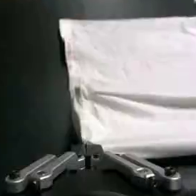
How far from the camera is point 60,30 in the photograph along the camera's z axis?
46.2cm

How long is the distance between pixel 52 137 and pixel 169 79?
182mm

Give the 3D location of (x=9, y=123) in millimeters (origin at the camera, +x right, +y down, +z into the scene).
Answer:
(-109, 31, 279)

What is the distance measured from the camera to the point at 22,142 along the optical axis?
0.260 metres

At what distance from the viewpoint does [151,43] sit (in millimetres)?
427

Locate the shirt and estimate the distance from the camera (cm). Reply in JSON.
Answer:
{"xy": [181, 81], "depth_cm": 33.9}

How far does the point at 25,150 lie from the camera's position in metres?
0.252

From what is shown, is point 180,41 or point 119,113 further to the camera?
point 180,41

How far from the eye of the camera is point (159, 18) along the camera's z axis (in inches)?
21.70

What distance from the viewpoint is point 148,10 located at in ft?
1.920

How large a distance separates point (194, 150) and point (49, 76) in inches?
8.65

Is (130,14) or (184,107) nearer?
(184,107)

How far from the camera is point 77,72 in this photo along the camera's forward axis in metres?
0.351

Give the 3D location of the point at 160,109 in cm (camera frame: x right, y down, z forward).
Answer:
(7.6, 1.4, 29.8)

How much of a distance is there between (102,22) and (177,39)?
0.508 ft

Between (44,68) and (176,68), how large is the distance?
20.4 centimetres

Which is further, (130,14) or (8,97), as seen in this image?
(130,14)

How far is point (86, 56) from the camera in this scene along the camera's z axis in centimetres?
38.8
